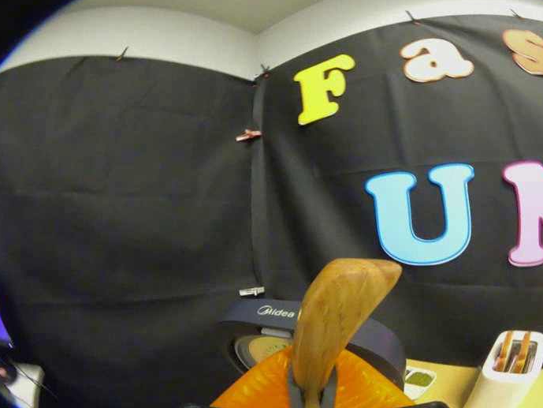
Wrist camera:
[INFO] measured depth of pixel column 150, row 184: 923 mm.
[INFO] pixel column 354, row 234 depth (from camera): 771 mm.
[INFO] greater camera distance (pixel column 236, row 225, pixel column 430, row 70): Pixel column 236, row 225.
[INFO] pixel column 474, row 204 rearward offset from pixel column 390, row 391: 451 mm.
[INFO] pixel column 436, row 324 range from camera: 543 mm.
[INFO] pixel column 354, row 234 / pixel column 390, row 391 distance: 741 mm.
